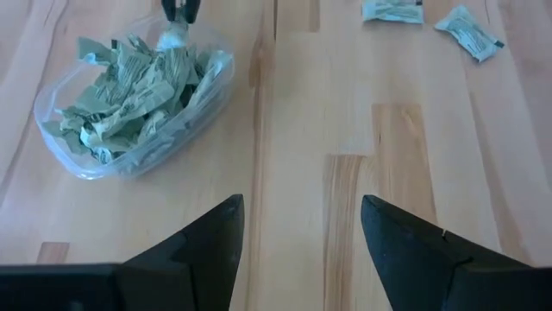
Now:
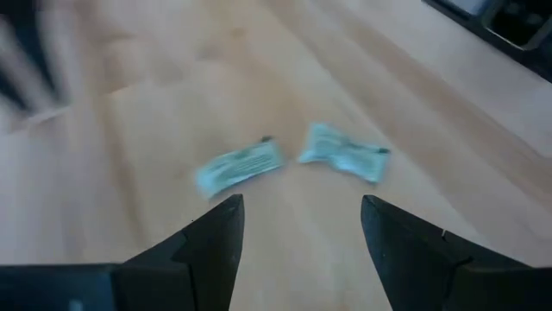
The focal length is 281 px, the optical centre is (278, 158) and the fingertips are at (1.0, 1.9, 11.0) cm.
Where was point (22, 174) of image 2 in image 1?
out of view
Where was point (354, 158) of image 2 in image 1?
[475, 38]
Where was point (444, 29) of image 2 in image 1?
out of view
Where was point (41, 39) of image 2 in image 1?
out of view
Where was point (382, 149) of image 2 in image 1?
[498, 42]
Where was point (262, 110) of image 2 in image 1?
out of view
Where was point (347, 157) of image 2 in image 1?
[470, 36]
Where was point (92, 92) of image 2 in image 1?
out of view
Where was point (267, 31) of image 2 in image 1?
out of view
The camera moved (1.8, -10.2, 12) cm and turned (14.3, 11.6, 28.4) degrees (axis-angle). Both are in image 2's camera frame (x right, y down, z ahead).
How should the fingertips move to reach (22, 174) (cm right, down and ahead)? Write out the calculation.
In image 1: out of view, so can't triangulate
Depth ≈ 21.1 cm
Right of the camera ≈ -19.5 cm
Down from the camera ≈ 1.3 cm
Offset = (right, down, depth) - fingertips = (-19.5, 1.3, 21.1) - (1.0, 1.9, 11.0) = (-20.5, -0.6, 10.1) cm
Would closing now pinch that exact spot? no
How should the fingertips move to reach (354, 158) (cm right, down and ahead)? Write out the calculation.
In image 1: (475, 38)
Lens distortion: small
Corrected for the turn = (475, 38) rotated by (-14.3, -11.6, -28.4) degrees = (339, 67)
Parallax in y = 67 - 158 = -91 px
Pixels from centre = 67 - 158 = -91 px
Depth = (focal length · move down - pixels from centre · move ahead) / parallax = (281 · (-10.2) - (-91) · 12) / (-91) = (-2866.2 - (-1092)) / (-91) = -1774.2 / (-91) = 19.5 cm
Right of the camera = (x - centre x) · depth / focal length = (354 - 278) · 19.5 / 281 = 5.3 cm
Down from the camera = (y - centre y) · depth / focal length = (158 - 158) · 19.5 / 281 = 0.0 cm
Offset = (right, down, depth) - fingertips = (5.3, 0.0, 19.5) - (1.0, 1.9, 11.0) = (4.3, -1.9, 8.5) cm
Would closing now pinch that exact spot? no
